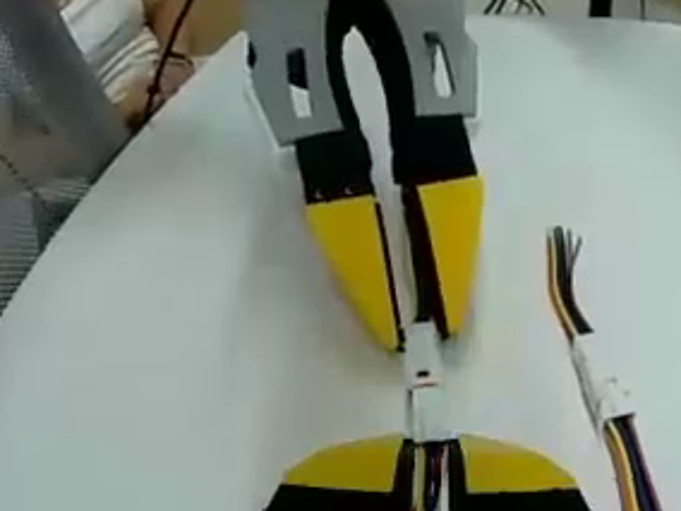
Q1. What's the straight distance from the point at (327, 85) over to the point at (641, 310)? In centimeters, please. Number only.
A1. 14.1

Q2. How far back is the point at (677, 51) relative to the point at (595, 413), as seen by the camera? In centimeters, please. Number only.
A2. 26.6

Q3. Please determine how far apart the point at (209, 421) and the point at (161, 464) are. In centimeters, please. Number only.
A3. 2.2

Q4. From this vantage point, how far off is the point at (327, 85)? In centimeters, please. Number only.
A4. 16.2

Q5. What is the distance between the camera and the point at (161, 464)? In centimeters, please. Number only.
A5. 14.4

